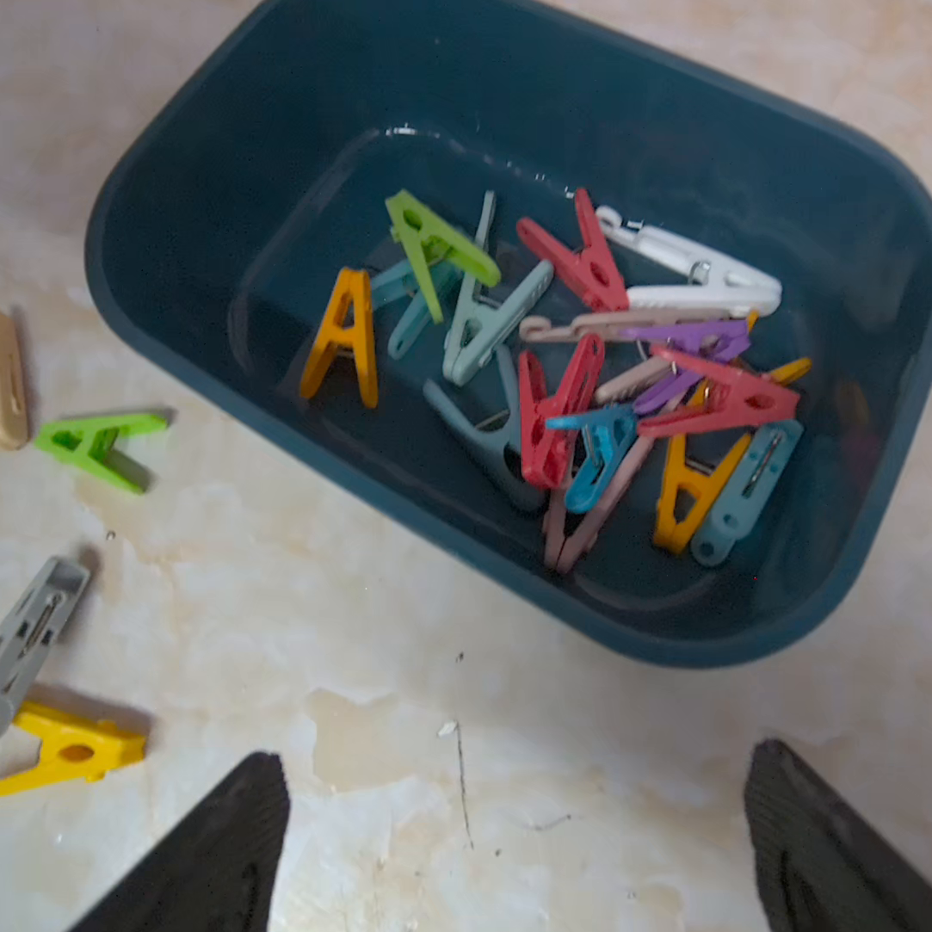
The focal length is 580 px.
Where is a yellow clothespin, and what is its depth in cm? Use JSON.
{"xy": [86, 749], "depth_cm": 19.0}
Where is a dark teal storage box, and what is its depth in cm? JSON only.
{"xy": [396, 75], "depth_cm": 24.1}
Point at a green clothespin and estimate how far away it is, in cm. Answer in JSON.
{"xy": [75, 441], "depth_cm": 22.9}
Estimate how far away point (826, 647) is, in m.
0.20
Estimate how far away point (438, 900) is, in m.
0.18
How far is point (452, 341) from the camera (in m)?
0.22
